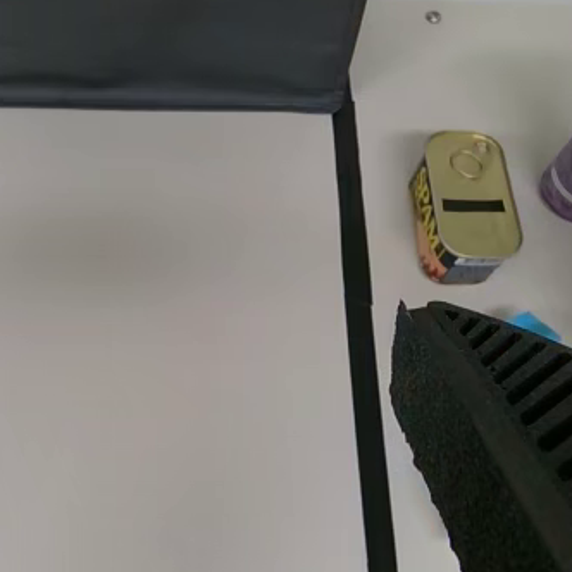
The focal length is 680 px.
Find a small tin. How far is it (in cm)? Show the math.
Location: (469, 224)
Endpoints: (455, 132), (474, 282)
Span in pixels = √((474 − 455)² + (282 − 132)²) = 151 px
Physical span ≈ 10.9 cm
Distance = focal length × physical span ÷ span in pixels = 680 × 10.9 ÷ 151 = 49.1 cm
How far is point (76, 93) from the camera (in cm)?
52.9
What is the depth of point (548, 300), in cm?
48.1
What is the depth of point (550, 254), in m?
0.497
